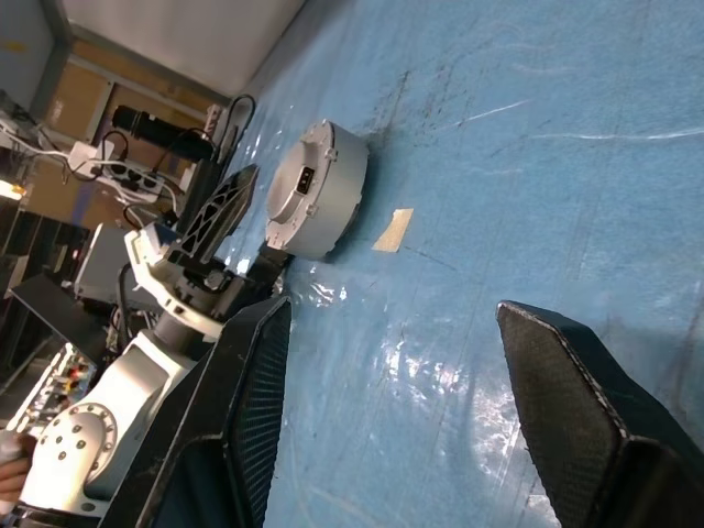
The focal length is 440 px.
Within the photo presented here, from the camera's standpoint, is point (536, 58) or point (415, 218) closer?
point (536, 58)

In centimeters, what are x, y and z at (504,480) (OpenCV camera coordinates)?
(4.6, 6.1, 12.5)

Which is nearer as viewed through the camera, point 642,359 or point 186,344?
point 642,359

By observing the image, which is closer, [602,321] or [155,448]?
[155,448]

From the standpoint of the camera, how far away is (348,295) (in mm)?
241

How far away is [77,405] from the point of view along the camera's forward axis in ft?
0.875

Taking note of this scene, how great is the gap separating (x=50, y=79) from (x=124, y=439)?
871 millimetres

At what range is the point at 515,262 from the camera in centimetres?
14.8

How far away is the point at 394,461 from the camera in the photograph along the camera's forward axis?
16.8 cm

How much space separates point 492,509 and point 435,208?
0.122 metres

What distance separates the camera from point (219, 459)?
6.0 centimetres

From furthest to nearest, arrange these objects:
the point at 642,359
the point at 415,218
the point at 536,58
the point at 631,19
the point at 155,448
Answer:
1. the point at 415,218
2. the point at 536,58
3. the point at 631,19
4. the point at 642,359
5. the point at 155,448

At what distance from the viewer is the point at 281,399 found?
0.088 m

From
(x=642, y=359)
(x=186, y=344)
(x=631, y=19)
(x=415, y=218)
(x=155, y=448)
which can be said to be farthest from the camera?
(x=186, y=344)

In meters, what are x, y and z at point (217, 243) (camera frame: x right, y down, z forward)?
(-0.086, -0.016, 0.290)

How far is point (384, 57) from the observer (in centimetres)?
31.1

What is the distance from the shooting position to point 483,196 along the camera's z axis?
17.3 centimetres

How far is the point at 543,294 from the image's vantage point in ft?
0.439

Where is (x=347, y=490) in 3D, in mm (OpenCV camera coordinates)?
(0, 96, 187)

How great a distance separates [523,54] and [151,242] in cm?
27.2

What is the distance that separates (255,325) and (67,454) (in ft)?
0.782

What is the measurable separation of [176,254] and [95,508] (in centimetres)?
15.6
